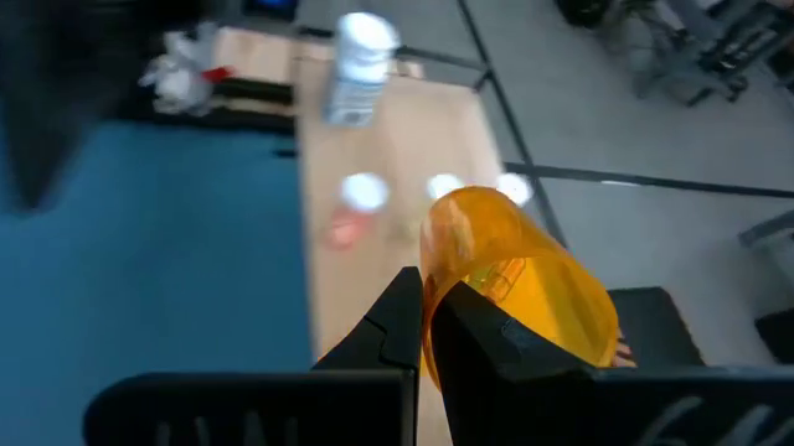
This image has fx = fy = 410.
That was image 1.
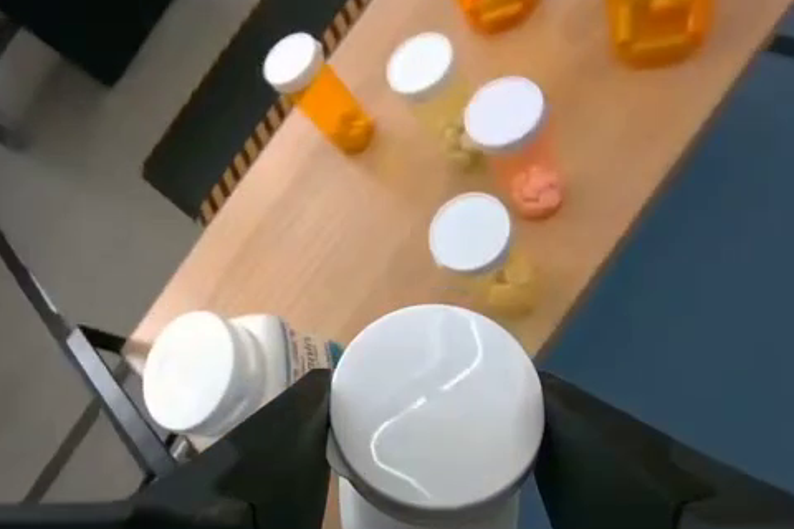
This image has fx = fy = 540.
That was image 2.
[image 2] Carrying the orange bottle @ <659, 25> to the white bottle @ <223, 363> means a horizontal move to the left in the frame.
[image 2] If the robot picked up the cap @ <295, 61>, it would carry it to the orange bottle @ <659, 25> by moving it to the right in the frame.
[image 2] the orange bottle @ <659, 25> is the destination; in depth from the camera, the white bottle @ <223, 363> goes farther
